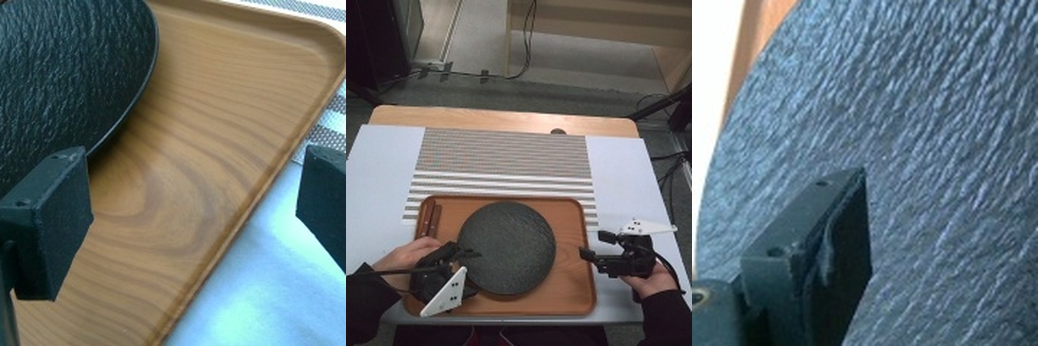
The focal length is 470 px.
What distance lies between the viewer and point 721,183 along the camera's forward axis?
0.24 metres

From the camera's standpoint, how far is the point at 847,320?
89 millimetres

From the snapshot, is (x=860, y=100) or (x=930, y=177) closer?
(x=930, y=177)

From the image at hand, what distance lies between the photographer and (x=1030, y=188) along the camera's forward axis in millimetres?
127

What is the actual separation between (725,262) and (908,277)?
3.86 inches

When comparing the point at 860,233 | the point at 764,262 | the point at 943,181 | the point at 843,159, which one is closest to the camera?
the point at 764,262

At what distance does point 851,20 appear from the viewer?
22.4cm

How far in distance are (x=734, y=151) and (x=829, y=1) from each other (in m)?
0.08

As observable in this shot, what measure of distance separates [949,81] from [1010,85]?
29mm

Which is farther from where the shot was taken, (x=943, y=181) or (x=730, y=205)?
(x=730, y=205)

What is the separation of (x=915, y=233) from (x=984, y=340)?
0.05 meters

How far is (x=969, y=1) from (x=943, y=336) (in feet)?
0.39

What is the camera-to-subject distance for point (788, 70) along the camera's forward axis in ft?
0.80

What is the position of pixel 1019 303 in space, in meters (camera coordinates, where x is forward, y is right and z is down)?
(0.113, 0.039, 0.033)

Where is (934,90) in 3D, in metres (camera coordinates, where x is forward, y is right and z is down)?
(0.178, 0.026, -0.031)

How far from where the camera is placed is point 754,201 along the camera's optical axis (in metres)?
0.23

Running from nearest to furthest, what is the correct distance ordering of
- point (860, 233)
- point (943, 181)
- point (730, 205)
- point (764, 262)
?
point (764, 262) < point (860, 233) < point (943, 181) < point (730, 205)

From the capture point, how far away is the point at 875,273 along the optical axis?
0.538ft

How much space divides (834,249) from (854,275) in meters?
0.01

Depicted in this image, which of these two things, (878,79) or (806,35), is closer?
(878,79)

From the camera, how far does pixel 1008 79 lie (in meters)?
0.15

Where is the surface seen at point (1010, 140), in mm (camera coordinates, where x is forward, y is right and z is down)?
(142, 45, -10)

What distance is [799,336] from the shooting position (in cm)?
7.4
